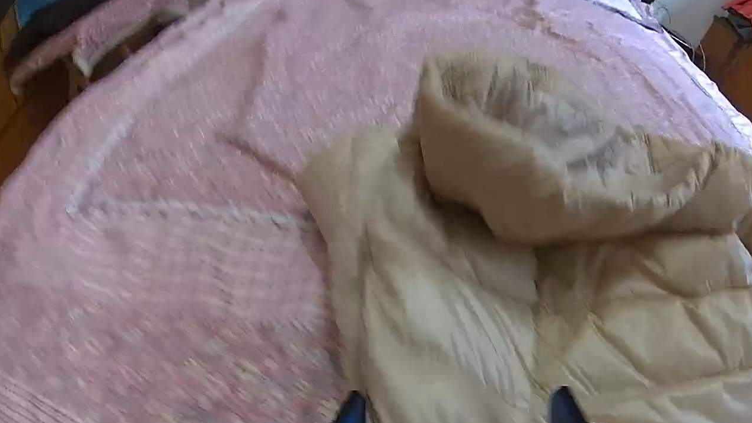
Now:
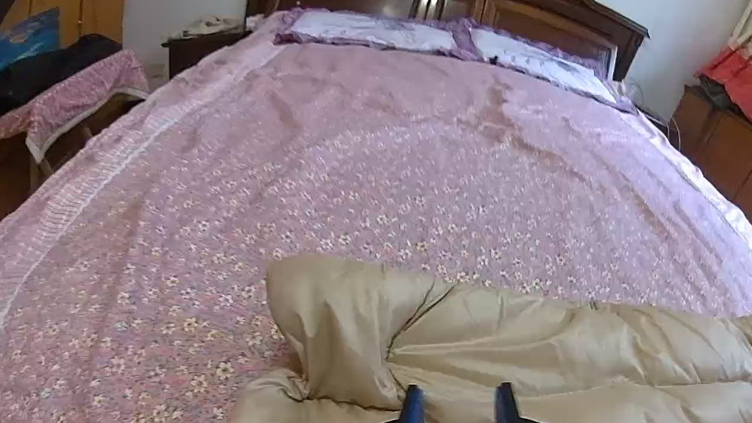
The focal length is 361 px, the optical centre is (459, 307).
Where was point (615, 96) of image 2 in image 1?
[641, 14]
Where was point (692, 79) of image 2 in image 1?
[721, 11]
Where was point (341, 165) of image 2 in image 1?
[413, 29]
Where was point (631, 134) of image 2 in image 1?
[651, 45]
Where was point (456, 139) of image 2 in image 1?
[497, 23]
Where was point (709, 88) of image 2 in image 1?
[736, 21]
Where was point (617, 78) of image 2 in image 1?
[645, 0]
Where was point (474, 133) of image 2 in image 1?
[510, 21]
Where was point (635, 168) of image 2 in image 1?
[648, 65]
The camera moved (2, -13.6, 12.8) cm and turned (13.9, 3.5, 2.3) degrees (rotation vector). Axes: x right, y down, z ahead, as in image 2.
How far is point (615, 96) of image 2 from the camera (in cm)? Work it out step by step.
Same point in image 1: (641, 14)
Lens distortion: too large to triangulate
Estimated depth ≈ 132.9 cm
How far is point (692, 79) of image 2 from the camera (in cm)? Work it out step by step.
Same point in image 1: (721, 11)
Lens distortion: too large to triangulate
Estimated depth ≈ 154.6 cm
